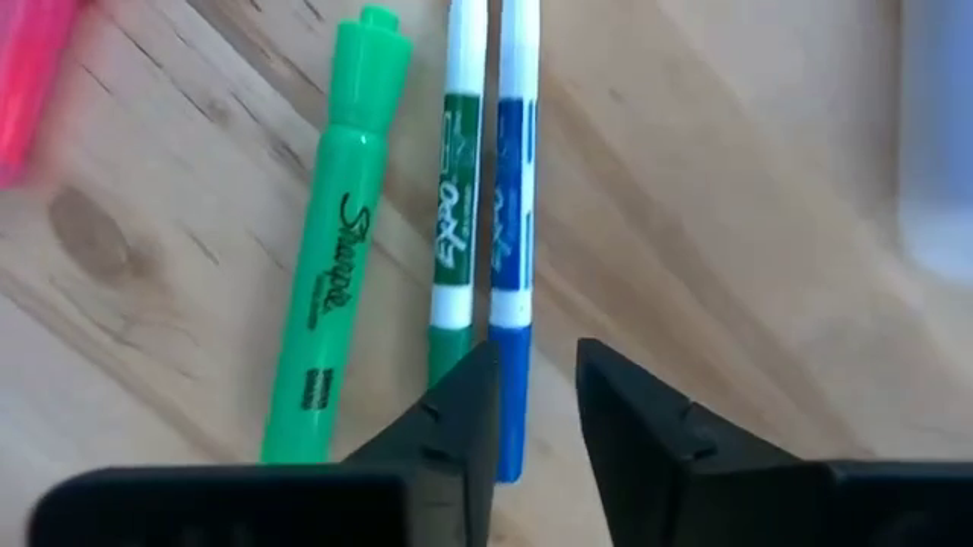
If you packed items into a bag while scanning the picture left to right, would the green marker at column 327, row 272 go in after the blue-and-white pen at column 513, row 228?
no

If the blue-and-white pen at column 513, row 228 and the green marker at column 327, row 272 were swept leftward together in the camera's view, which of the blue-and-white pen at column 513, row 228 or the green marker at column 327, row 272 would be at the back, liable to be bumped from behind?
the blue-and-white pen

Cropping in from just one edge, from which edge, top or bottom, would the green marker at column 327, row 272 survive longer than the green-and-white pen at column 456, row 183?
top

